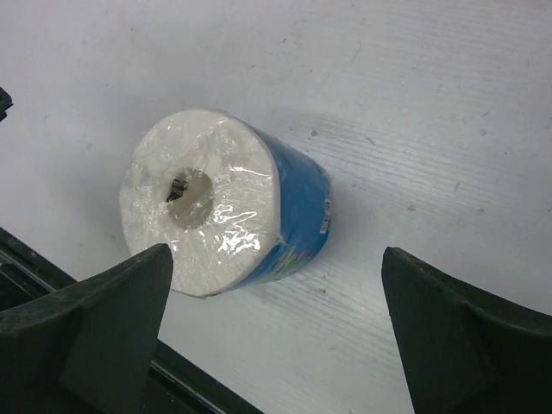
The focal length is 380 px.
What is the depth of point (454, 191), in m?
0.251
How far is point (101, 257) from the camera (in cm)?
38.3
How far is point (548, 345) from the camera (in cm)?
5.7
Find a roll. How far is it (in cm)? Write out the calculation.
Position in the image: (223, 196)
Endpoints: (180, 291), (262, 132)
Size in the image = √((262 - 180)² + (291 - 132)²) = 179 px
Real size ≈ 10.0 cm
Depth = focal length · real size / size in the image = 380 · 10.0 / 179 = 21.2 cm
